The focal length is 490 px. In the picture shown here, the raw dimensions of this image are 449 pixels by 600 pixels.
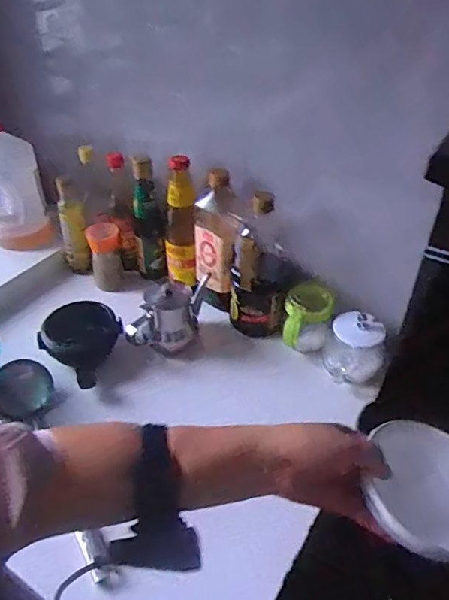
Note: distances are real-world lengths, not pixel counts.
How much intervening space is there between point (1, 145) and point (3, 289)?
0.275 metres

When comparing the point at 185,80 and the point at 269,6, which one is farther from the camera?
the point at 185,80

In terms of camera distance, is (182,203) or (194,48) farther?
(194,48)

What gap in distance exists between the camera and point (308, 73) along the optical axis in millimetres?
1494

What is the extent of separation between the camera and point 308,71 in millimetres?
1492

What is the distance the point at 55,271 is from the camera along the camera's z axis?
3.293ft

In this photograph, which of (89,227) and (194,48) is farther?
(194,48)

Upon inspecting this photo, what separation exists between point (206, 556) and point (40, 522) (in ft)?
0.922

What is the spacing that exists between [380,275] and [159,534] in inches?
24.75

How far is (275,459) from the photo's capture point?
41.0 centimetres

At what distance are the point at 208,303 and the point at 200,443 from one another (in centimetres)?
54.3

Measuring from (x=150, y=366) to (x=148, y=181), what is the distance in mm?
336

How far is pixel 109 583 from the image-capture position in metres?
0.569

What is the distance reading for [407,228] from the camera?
87.3cm

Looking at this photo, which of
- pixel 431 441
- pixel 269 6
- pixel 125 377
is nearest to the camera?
pixel 431 441

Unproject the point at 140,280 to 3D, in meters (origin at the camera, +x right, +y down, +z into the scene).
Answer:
(-0.173, -0.041, 1.008)

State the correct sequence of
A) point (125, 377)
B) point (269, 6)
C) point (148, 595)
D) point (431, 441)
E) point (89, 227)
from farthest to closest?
point (269, 6) > point (89, 227) > point (125, 377) > point (148, 595) > point (431, 441)

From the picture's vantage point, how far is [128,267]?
1.018 metres

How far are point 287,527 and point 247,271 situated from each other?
421 millimetres

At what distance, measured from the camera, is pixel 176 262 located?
3.074 ft

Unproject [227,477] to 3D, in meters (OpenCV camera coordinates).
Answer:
(0.002, 0.146, 0.409)

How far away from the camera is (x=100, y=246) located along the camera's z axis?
3.189ft

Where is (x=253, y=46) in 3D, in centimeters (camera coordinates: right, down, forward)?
(8.8, -77.2, 149.8)
